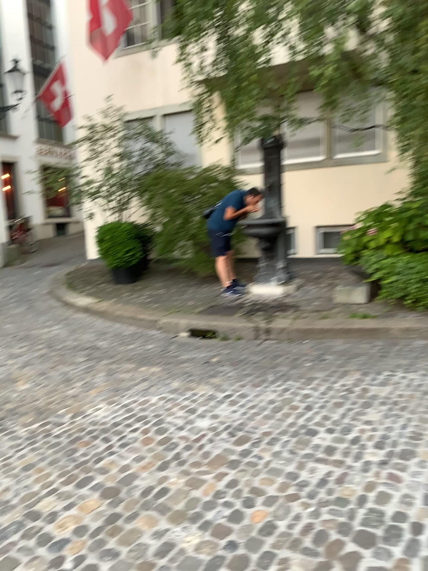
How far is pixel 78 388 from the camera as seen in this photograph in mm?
3893

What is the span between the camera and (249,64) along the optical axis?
172 inches

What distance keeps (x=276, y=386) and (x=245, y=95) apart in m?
2.92

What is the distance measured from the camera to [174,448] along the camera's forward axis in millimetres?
2875

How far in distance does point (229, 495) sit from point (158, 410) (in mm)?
1137

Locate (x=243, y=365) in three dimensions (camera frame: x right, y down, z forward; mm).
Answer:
(253, 738, 4285)

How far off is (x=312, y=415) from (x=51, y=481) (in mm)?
1667

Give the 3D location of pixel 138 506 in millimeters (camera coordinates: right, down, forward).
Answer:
(-379, 1101, 2354)

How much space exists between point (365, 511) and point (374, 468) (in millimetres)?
361

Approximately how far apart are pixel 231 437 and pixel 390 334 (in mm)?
2562

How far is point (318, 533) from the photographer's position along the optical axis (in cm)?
208

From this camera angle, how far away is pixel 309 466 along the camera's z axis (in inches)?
102

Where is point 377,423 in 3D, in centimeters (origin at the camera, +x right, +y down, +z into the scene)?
(102, 88, 300)

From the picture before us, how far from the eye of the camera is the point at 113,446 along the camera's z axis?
2.94m

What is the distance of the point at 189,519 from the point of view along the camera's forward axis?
223 cm

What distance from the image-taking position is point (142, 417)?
3.31 m

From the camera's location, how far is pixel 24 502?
2457mm
